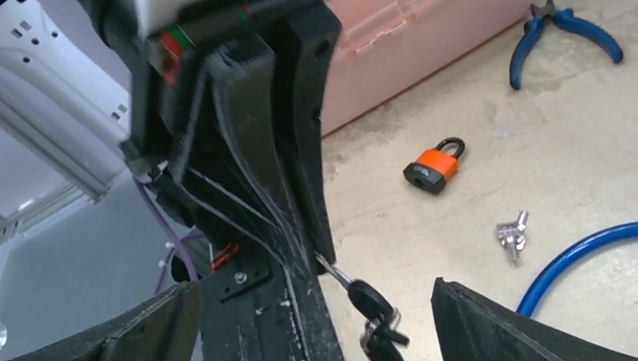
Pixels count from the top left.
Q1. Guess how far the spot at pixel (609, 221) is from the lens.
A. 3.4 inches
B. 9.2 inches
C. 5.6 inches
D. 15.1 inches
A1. D

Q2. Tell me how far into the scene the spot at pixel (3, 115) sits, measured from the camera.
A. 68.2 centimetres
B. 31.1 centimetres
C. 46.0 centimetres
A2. A

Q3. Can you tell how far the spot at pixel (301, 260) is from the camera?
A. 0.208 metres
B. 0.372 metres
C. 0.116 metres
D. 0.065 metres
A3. A

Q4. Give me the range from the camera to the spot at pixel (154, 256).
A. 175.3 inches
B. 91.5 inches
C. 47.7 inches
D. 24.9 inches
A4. D

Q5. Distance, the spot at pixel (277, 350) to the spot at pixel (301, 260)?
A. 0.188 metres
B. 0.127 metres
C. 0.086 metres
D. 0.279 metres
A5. D

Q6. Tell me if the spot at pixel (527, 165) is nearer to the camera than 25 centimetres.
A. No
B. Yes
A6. A

